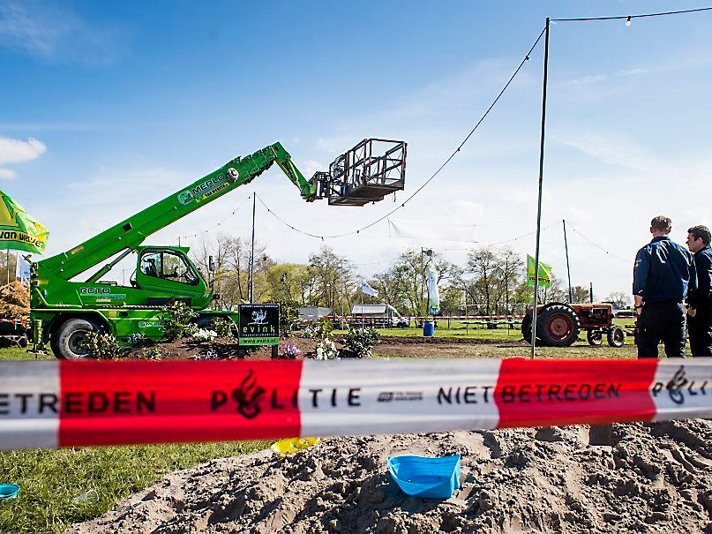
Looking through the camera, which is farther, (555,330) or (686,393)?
(555,330)

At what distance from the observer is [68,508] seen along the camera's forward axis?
14.4 feet

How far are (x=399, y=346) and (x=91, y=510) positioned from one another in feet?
48.7

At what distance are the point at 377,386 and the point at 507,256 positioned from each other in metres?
53.1

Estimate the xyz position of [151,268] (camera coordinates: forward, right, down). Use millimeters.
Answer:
(14663, -5292, 46)

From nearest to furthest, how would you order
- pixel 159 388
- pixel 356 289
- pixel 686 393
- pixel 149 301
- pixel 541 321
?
pixel 159 388, pixel 686 393, pixel 149 301, pixel 541 321, pixel 356 289

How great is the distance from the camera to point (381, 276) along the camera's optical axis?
56.2 metres

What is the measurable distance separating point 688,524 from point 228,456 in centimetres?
398

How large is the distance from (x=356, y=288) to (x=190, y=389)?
53.2 m

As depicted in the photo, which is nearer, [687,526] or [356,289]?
[687,526]

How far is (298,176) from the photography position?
48.0 feet

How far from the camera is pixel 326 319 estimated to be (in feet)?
40.7

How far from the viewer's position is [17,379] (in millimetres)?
2066

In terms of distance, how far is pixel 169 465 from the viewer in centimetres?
543

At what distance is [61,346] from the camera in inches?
525

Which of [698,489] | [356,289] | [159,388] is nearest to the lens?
[159,388]

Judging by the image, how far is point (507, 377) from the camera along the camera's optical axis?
8.92 ft

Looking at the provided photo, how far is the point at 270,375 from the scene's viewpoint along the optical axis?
238cm

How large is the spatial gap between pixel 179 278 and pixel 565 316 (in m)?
11.2

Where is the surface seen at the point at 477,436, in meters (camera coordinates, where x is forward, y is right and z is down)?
(4.58, 0.96, 1.34)

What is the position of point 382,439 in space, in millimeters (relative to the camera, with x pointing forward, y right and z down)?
(4756, 216, 1418)

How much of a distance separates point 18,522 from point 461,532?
3231mm

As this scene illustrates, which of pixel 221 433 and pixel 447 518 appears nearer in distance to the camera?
pixel 221 433
